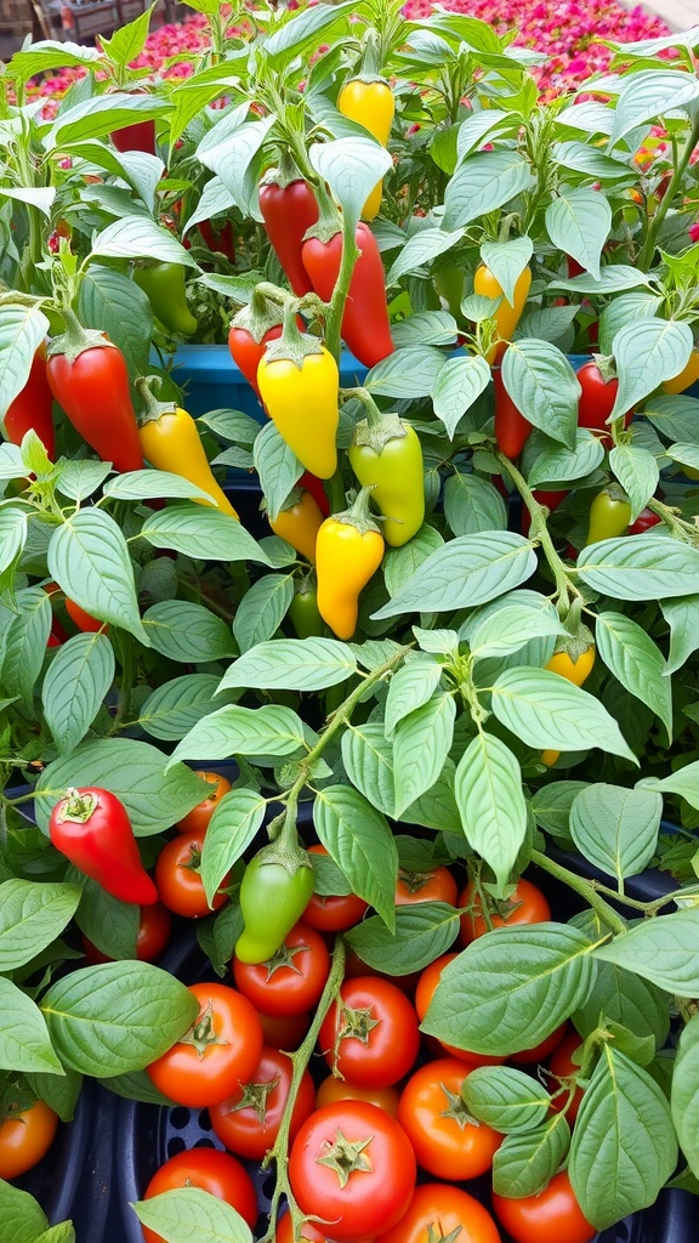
[request] The red pepper at (95, 393): how much farther than the green leaf at (620, 1140)? I need it in inches. Format: JSON
[reply] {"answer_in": 3.7}
[request] Depth to the red tomato at (211, 1049), please. I need it in inches. Format: JSON
[reply] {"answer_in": 23.7}
[request] I'm wondering how far the red pepper at (95, 393) is from the green pepper at (390, 470). I need it in inches. Format: JSON
[reply] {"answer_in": 6.8}
[request] In this image, is the ripening pepper at (302, 397) over 48 in away from the camera? Format: JSON
[reply] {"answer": false}
[request] From this vantage point, how far off is the yellow pepper at (346, 563)? I need it in inches. Format: JSON
[reply] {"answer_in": 25.3}
[request] If I'm looking through this camera, how far away is the spot at pixel (21, 626)? I need it in inches. Format: JSON
[reply] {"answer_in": 25.0}
[request] Need the farther of the spot at pixel (44, 914) and the spot at pixel (157, 929) from the camera. Format: JSON
[reply] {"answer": "spot at pixel (157, 929)"}
[request] The green leaf at (620, 1140) and the ripening pepper at (302, 397): distance? I need it in inches. Format: JSON
[reply] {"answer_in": 16.0}
